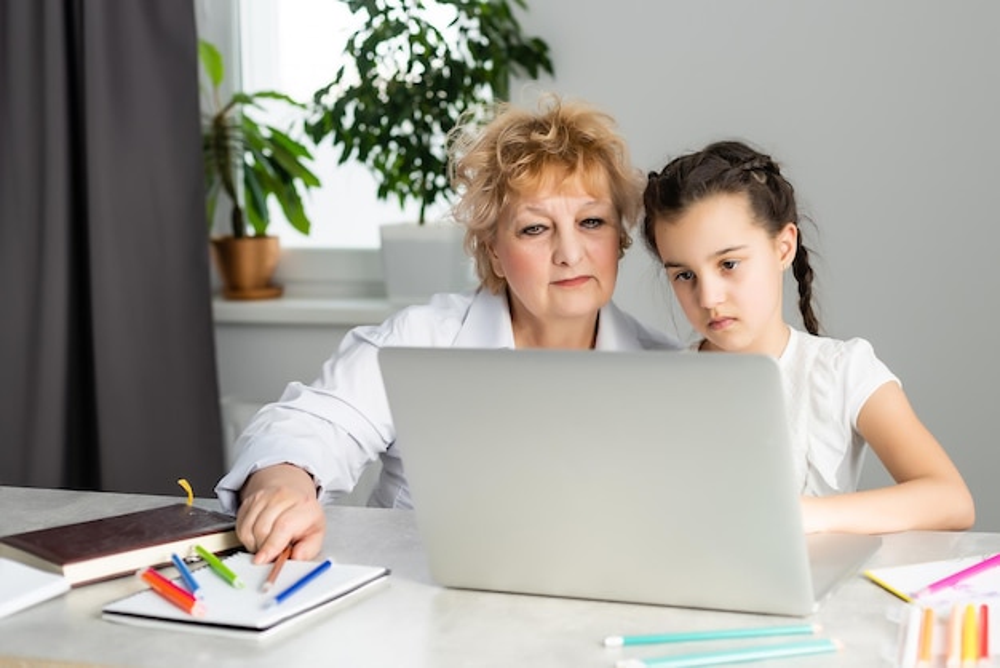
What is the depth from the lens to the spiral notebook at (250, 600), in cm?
119.8
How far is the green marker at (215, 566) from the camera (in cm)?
127.3
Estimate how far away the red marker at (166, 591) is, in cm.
120.6
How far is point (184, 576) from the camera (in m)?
1.244
